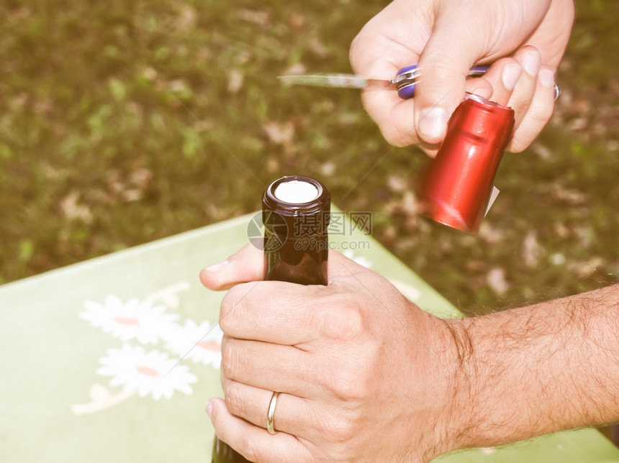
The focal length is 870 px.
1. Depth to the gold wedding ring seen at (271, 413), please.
around 38.8 centimetres
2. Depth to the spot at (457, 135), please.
around 35.2 centimetres
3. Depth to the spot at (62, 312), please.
around 51.7 centimetres
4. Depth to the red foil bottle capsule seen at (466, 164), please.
around 34.8 centimetres
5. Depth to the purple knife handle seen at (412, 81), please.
around 42.0 centimetres
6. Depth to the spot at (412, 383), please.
around 39.4 centimetres
